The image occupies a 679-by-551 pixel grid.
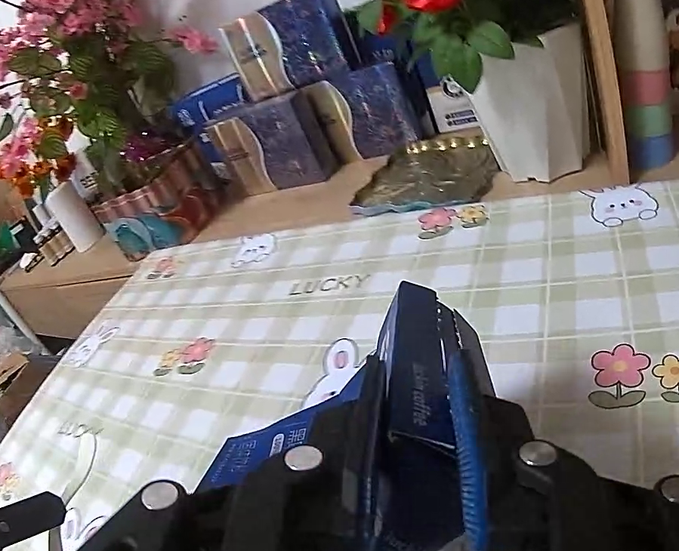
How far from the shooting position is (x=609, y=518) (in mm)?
53

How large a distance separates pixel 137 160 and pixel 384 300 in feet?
2.902

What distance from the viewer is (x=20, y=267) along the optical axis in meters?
1.493

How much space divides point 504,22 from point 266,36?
458mm

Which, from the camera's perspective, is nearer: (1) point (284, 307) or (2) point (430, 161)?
(1) point (284, 307)

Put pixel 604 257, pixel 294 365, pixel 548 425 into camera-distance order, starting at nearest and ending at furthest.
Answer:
pixel 548 425 < pixel 604 257 < pixel 294 365

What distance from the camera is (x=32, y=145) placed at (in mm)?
720

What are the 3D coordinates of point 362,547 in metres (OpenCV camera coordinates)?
(0.002, 0.042, 0.063)

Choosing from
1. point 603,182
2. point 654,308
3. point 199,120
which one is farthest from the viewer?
point 199,120

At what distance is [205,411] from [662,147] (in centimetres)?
58.7

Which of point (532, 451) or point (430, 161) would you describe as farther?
point (430, 161)

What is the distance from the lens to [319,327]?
446 mm

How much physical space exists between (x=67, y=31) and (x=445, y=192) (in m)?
0.851

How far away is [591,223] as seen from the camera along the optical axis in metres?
0.399

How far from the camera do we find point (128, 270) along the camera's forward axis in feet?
3.064

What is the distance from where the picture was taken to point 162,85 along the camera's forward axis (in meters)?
1.049

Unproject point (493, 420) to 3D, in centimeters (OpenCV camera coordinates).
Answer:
(2.9, 2.9, 8.4)

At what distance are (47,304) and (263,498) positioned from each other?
156.4 centimetres

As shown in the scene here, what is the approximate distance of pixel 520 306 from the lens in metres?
0.358

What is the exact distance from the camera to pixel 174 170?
845 millimetres

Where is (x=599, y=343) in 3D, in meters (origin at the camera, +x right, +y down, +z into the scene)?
(0.184, 0.051, 0.295)

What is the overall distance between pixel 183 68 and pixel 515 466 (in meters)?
1.182

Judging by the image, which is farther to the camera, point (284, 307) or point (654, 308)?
point (284, 307)
